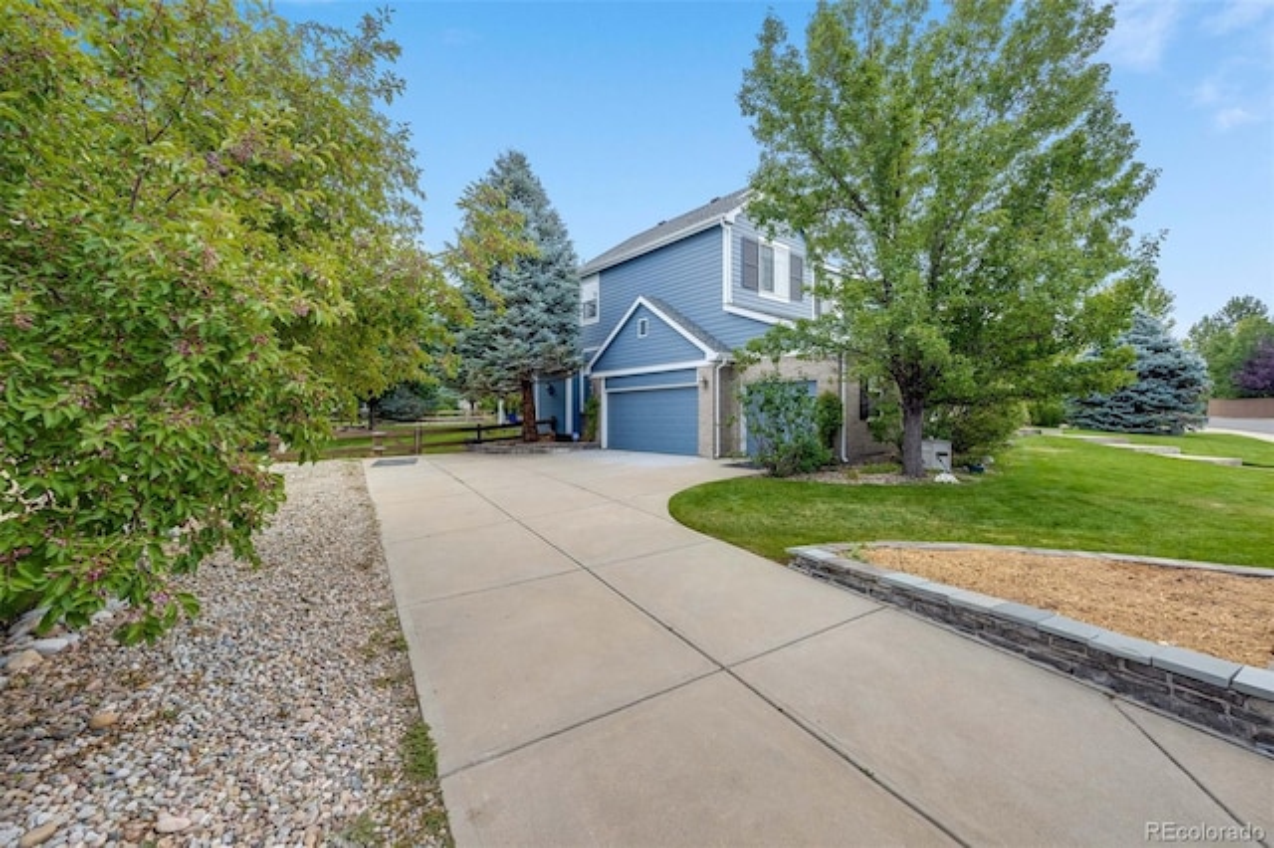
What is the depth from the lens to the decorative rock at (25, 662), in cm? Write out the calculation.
Opposite edges: (2, 667), (42, 656)
Actual size across the view ≈ 25.1 cm
Size in pixels = √((42 − 2)² + (667 − 656)²) = 41 px
Focal length ≈ 490 px
Distance = focal length × actual size ÷ size in pixels = 490 × 25.1 ÷ 41 = 300.0 cm
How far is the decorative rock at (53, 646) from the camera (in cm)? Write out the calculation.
Opposite edges: (30, 647), (75, 640)
Actual size across the view ≈ 29.5 cm
Size in pixels = √((75 − 30)² + (647 − 640)²) = 46 px
Distance = focal length × actual size ÷ size in pixels = 490 × 29.5 ÷ 46 = 314.2 cm
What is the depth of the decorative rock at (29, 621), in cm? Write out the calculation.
Opposite edges: (11, 638), (42, 608)
Actual size across the view ≈ 30.4 cm
Size in pixels = √((42 − 11)² + (638 − 608)²) = 43 px
Distance = focal length × actual size ÷ size in pixels = 490 × 30.4 ÷ 43 = 346.4 cm
